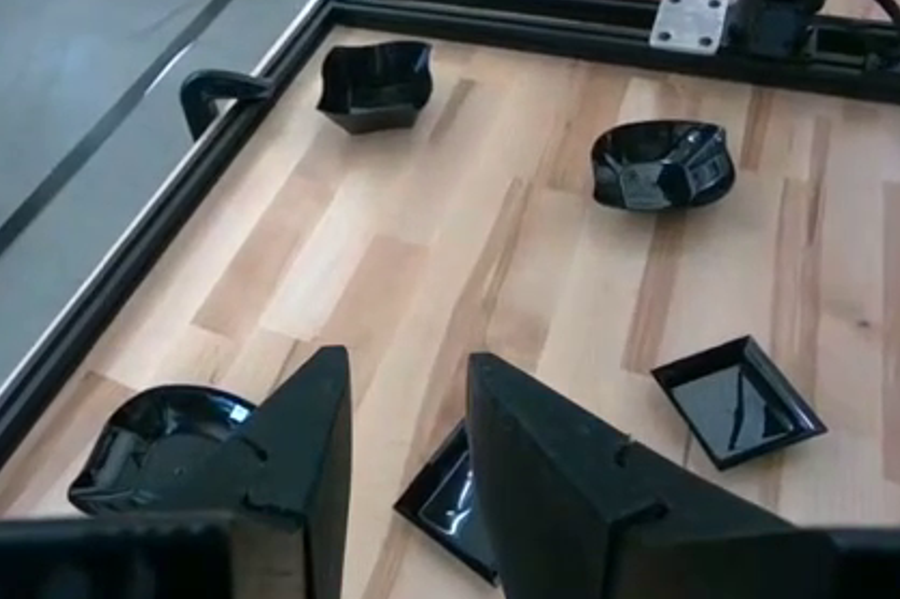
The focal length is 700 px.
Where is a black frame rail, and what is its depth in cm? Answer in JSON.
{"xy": [519, 16], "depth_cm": 61.3}
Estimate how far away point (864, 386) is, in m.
0.375
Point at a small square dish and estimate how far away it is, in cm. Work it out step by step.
Location: (748, 414)
Opposite edges: (704, 351), (773, 450)
Size in the image = √((773 − 704)² + (450 − 351)²) = 121 px
Actual size ≈ 6.0 cm
Depth = focal length × actual size ÷ size in the image = 700 × 6.0 ÷ 121 = 34.7 cm
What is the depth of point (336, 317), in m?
0.452
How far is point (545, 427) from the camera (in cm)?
7.9
